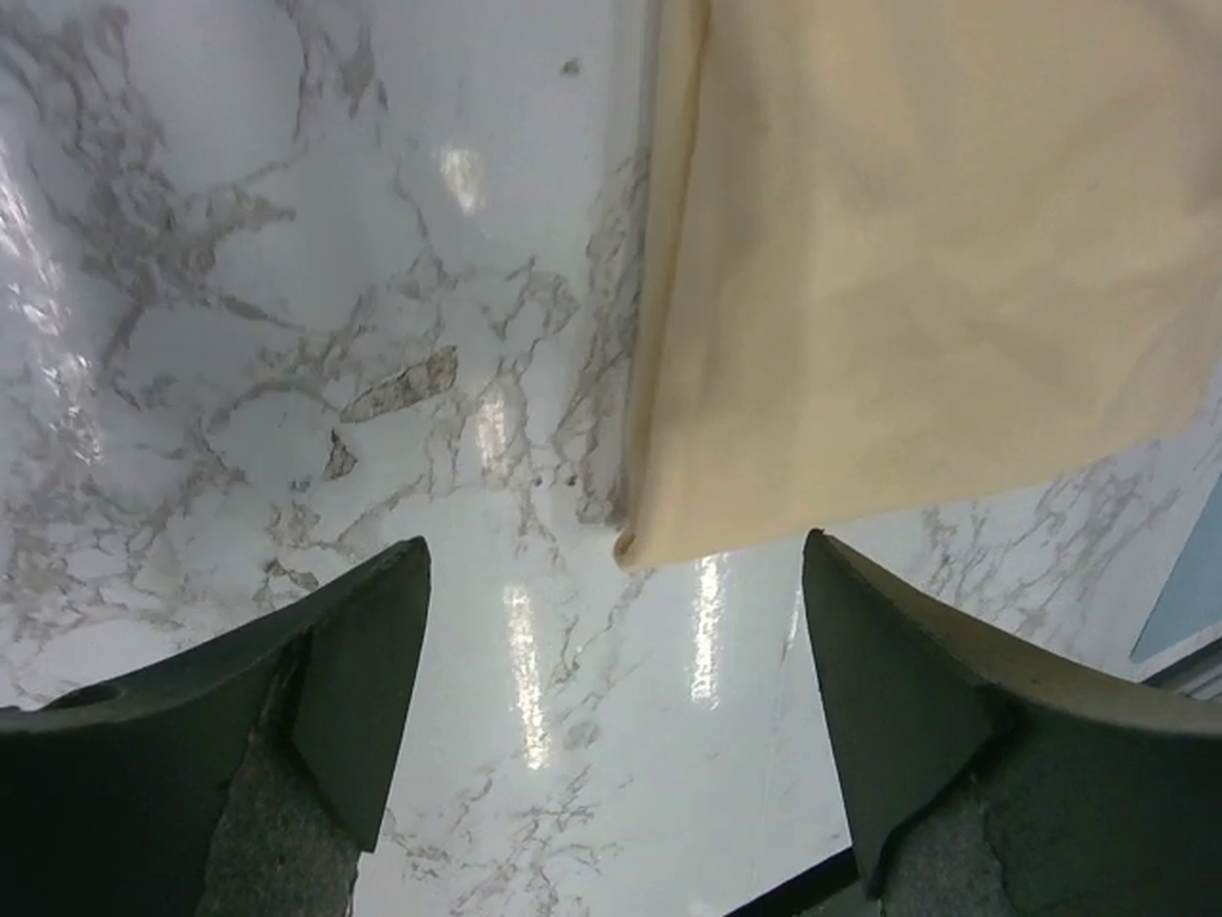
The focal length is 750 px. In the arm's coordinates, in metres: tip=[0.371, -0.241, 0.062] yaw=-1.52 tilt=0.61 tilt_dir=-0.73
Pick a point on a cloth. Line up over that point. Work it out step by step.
Cloth: pixel (936, 230)
Spot straight below the gripper: (539, 470)
Gap right in the picture: about 0.083 m
Gap up in the picture: about 0.056 m
Picture right, in the arm's axes = (cos(yaw), sin(yaw)) = (cos(-1.52), sin(-1.52)) = (0.051, -0.999)
Picture up, in the arm's axes = (-sin(yaw), cos(yaw)) = (0.999, 0.051)
Move = gap right * picture right + gap up * picture up = 0.083 * (0.051, -0.999) + 0.056 * (0.999, 0.051) = (0.060, -0.080) m
New position = tip + move = (0.371, -0.241) + (0.060, -0.080) = (0.431, -0.321) m
Length of the move = sqrt(0.060^2 + (-0.080)^2) = 0.100 m
Lined up before the move (within 0.02 m)? 0.100 >= 0.02, so no
